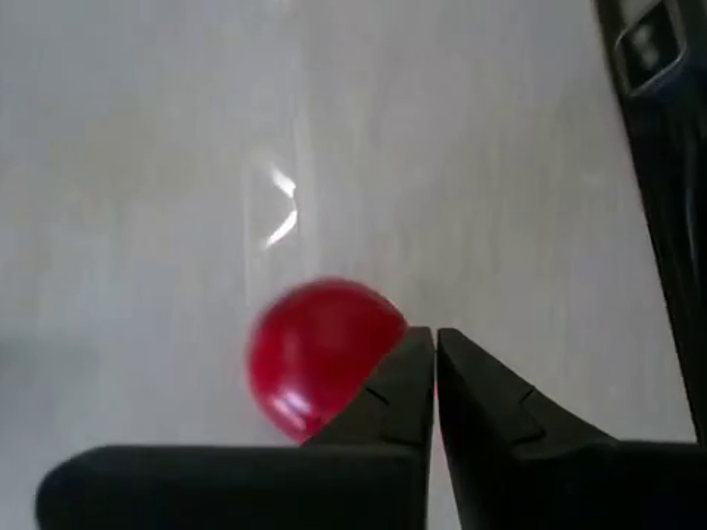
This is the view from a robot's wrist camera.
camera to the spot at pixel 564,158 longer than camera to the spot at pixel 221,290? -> yes
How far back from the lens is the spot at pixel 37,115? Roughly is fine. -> 25 centimeters
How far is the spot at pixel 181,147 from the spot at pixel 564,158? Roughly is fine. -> 21 centimeters
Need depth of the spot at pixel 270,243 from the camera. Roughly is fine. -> 24 centimeters
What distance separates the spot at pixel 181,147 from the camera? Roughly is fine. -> 25 centimeters
